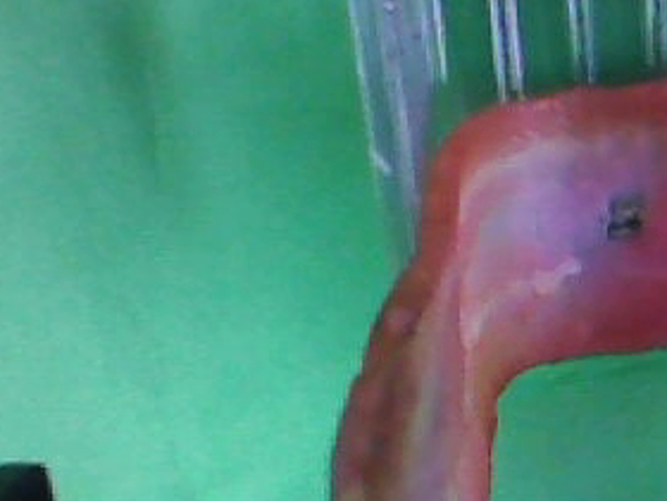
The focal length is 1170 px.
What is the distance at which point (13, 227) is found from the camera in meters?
0.186

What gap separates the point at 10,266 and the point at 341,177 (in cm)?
5.4

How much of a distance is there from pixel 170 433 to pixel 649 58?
98 millimetres

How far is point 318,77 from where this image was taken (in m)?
0.173

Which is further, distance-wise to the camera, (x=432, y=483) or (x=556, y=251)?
(x=556, y=251)

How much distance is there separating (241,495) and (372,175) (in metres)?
0.062

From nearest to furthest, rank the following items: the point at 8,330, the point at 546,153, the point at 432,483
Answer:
the point at 432,483 → the point at 546,153 → the point at 8,330

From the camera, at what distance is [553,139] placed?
168 mm

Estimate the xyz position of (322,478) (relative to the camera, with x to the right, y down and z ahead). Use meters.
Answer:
(-0.002, 0.038, 0.200)

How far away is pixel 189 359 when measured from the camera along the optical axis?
192mm

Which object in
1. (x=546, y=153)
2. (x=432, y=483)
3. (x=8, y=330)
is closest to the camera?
(x=432, y=483)

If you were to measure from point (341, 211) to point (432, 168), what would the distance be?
0.081 ft

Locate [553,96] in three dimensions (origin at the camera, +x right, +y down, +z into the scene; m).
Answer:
(0.032, -0.022, 0.168)

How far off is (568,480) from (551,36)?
77 millimetres

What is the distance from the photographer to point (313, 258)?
184mm

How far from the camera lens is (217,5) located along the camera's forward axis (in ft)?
0.558

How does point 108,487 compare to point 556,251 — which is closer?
point 556,251

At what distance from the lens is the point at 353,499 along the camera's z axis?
0.099m

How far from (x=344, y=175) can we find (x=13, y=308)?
5.7 cm

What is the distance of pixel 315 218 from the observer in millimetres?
182

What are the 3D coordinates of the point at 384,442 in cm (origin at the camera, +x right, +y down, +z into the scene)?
(0.4, 1.7, 10.3)

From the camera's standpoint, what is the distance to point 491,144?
166 mm
